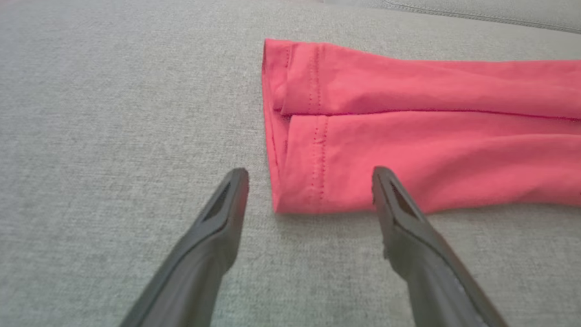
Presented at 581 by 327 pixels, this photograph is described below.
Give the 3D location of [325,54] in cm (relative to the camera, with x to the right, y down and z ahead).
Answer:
(2.0, -6.2, 17.7)

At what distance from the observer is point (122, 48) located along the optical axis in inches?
8.86

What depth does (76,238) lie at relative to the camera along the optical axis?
0.12 meters

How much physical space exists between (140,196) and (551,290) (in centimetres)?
17.0

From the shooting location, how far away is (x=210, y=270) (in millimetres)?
76

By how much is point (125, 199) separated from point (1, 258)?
0.05m

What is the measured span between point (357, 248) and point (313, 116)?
6.8cm

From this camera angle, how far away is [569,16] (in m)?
0.51

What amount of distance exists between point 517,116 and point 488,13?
45.4 cm

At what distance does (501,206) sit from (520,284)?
37 millimetres

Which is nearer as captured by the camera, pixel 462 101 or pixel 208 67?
pixel 462 101

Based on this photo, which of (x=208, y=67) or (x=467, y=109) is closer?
(x=467, y=109)

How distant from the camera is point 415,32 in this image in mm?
278

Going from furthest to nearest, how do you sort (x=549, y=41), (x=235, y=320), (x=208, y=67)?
(x=549, y=41) > (x=208, y=67) > (x=235, y=320)

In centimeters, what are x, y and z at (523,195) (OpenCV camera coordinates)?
(10.6, 1.5, 13.7)

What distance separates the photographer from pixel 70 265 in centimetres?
11.8

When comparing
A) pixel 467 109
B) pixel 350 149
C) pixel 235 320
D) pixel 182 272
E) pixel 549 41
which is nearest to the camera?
pixel 182 272

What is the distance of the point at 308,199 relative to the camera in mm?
128

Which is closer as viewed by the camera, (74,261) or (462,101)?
(74,261)

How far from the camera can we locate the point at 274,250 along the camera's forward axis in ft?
0.41

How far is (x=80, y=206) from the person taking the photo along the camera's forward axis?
0.13 m

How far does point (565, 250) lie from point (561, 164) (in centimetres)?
4.6

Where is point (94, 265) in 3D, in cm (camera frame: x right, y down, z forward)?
(-7.0, 3.7, 11.8)
